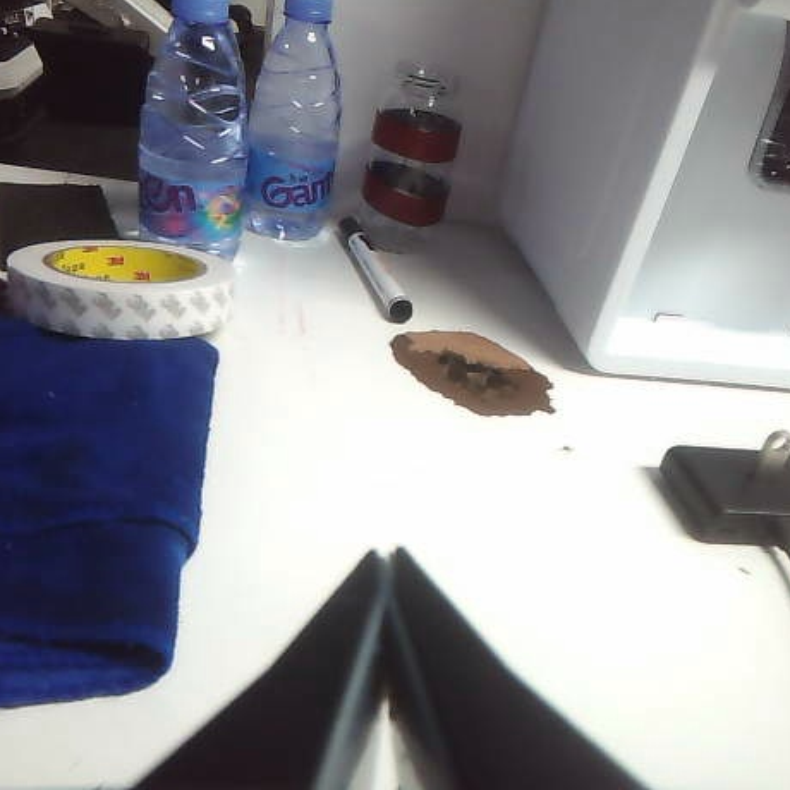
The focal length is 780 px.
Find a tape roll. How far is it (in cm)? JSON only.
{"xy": [127, 291], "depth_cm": 38.7}
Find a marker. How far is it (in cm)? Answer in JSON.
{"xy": [395, 304], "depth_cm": 50.1}
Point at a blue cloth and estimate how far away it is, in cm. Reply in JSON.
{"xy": [14, 464], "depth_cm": 28.6}
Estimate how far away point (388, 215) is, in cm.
58.2
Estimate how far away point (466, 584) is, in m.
0.32
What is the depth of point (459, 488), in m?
0.37
